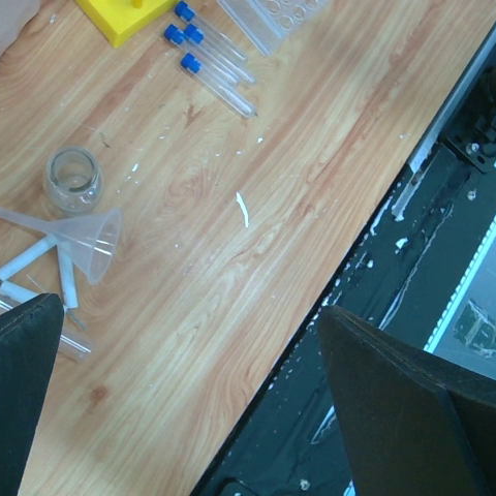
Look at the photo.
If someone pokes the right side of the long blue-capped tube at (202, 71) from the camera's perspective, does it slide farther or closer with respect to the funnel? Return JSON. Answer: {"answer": "closer"}
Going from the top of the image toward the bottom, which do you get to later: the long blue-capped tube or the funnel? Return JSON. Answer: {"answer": "the funnel"}
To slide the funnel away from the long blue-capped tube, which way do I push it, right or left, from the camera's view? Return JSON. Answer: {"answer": "left"}
